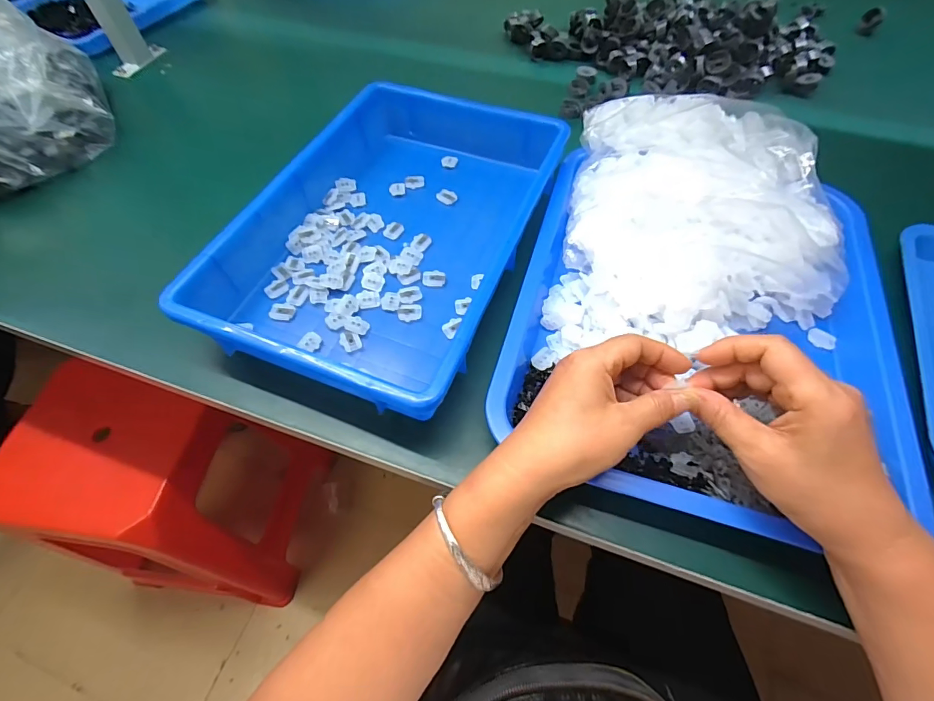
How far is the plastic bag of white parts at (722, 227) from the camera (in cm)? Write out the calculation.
Edges: (565, 240), (843, 240)
True span ≈ 28.0 cm
Apparent span = 843 - 565 = 278 px
Focal length ≈ 440 px
Depth = focal length · true span / apparent span = 440 · 28.0 / 278 = 44.3 cm
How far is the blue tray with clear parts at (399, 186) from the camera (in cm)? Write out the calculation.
Edges: (422, 90), (293, 372)
True span ≈ 31.1 cm
Apparent span = √((422 - 293)² + (372 - 90)²) = 310 px
Depth = focal length · true span / apparent span = 440 · 31.1 / 310 = 44.1 cm
